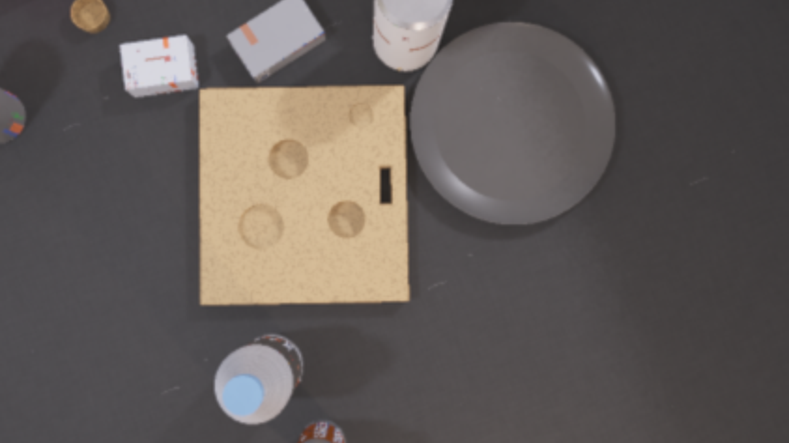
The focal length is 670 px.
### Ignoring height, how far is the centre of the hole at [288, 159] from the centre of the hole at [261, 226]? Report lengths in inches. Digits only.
2.9

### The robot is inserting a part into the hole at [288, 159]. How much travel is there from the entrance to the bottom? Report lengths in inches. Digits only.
0.5

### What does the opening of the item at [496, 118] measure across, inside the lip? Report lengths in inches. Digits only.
8.0

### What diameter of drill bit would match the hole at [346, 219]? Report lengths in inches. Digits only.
1.5

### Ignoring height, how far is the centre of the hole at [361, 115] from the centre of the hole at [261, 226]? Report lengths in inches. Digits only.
5.9

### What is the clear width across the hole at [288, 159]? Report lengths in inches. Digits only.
1.6

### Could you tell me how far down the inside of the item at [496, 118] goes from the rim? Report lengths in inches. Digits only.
0.5

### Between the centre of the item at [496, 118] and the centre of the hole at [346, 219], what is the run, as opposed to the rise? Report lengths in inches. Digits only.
7.6

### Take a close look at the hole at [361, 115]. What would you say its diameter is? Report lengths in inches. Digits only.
1.0

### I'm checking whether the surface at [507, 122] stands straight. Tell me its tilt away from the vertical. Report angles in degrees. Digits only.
90

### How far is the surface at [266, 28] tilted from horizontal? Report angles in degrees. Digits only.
0

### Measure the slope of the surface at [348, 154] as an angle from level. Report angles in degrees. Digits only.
0

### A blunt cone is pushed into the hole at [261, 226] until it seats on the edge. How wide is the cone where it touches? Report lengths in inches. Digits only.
1.8

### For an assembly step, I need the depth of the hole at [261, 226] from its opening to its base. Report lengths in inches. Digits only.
0.3

